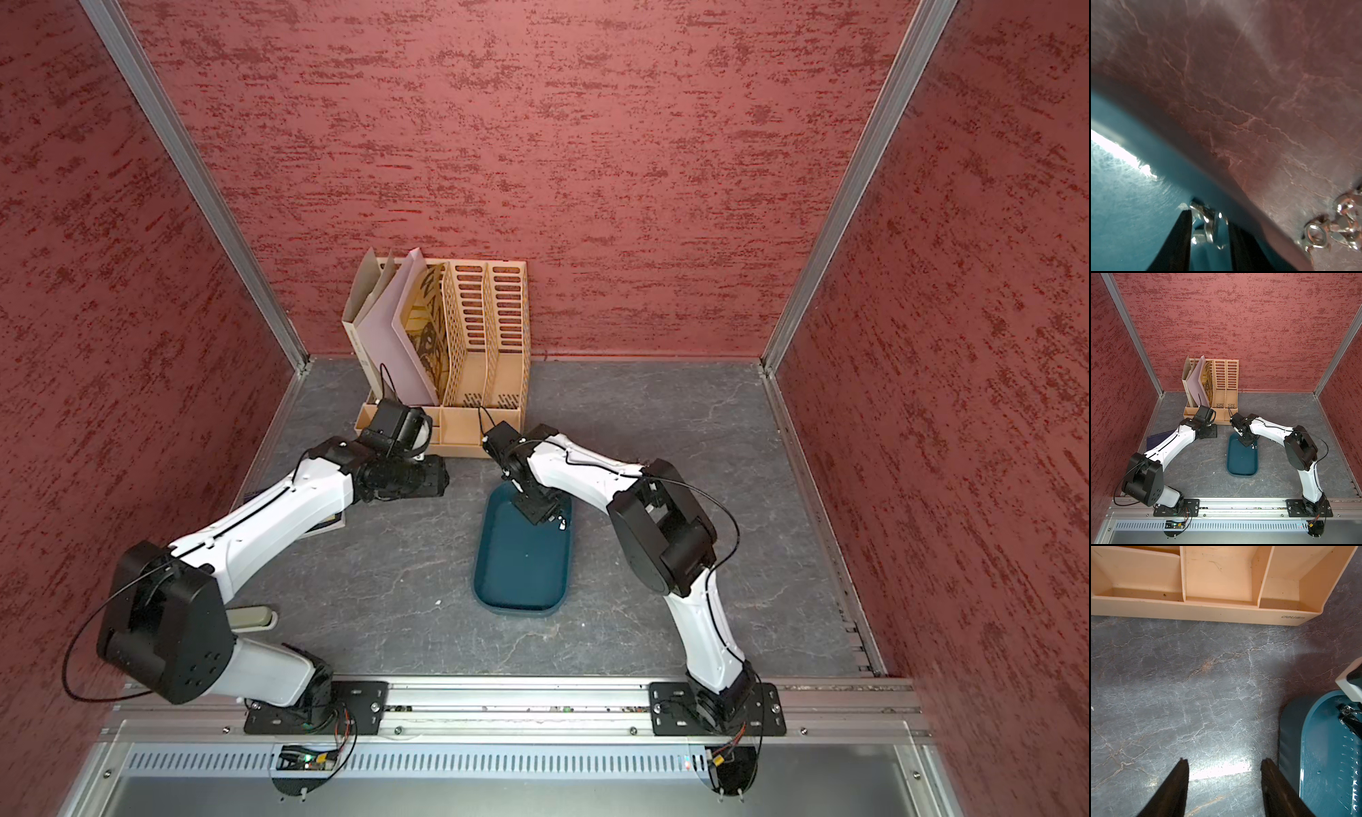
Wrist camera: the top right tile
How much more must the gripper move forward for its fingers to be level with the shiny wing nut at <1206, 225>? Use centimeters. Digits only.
1.2

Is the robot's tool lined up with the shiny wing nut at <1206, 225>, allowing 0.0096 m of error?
Nope.

